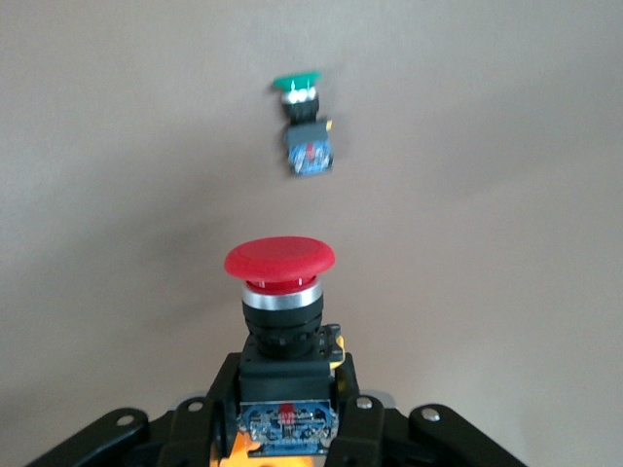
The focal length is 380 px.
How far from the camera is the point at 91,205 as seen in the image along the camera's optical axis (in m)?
0.324

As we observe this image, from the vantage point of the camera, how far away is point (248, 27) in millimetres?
294

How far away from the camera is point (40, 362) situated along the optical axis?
1.207 ft

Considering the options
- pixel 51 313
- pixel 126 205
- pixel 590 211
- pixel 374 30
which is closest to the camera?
pixel 374 30

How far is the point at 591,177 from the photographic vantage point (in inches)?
14.77

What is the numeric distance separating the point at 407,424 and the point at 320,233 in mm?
255

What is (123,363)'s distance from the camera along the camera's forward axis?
1.247 feet

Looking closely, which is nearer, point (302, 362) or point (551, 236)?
point (302, 362)

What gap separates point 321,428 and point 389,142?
0.261 meters

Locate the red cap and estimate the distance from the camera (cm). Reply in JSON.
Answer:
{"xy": [280, 261], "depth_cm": 12.9}

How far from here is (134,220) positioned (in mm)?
333

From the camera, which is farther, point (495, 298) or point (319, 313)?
point (495, 298)

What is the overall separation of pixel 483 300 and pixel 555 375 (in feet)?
0.529

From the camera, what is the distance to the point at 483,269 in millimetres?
396

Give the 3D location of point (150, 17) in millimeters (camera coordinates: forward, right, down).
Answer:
(283, -124, -166)

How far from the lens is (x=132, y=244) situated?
1.116 ft

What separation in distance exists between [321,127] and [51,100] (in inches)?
8.42

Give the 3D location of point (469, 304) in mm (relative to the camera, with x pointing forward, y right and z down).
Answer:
(408, 170, 75)
